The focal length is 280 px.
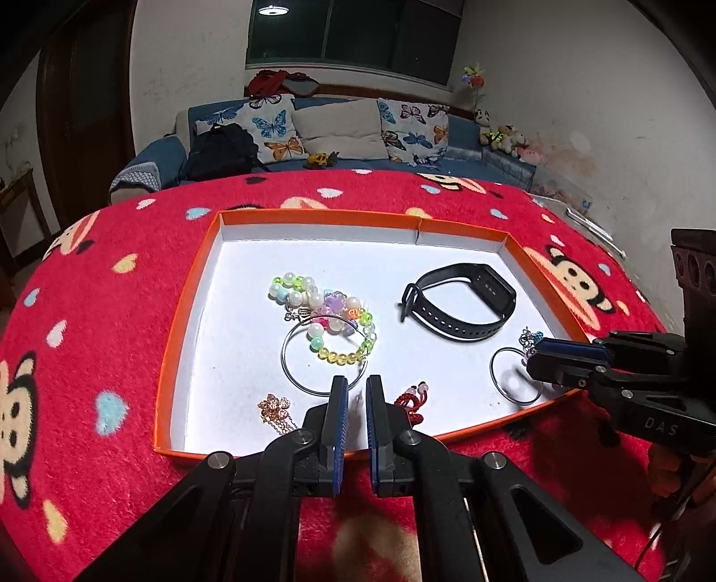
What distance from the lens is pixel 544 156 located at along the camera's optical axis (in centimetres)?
152.4

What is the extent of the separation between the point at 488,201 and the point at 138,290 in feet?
1.60

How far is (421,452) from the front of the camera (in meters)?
0.07

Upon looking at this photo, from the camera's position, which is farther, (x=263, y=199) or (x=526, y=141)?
(x=526, y=141)

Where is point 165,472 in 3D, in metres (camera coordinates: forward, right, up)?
(0.098, -0.100, -0.083)

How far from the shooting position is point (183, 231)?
235 millimetres

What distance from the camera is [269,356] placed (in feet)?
0.50

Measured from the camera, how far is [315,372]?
152 millimetres

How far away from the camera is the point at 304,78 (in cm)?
130.9

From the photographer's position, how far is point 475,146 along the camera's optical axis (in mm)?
1887

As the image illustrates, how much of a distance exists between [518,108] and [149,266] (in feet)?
8.63

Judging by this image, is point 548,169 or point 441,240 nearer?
point 441,240

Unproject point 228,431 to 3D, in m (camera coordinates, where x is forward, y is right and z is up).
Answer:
(0.120, -0.067, -0.061)

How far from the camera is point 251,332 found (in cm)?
16.2

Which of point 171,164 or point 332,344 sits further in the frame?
point 171,164

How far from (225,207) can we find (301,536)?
312mm

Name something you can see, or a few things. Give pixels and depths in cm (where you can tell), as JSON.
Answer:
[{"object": "thin silver bangle", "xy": [291, 363]}, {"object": "red cartoon-monkey blanket", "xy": [90, 314]}, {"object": "orange tray", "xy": [184, 314], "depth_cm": 13.4}, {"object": "black watch band", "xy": [461, 303]}, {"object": "black backpack", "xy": [220, 150], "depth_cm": 101.9}, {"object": "blue sofa", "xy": [358, 165]}]

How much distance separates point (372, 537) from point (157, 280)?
0.780 ft
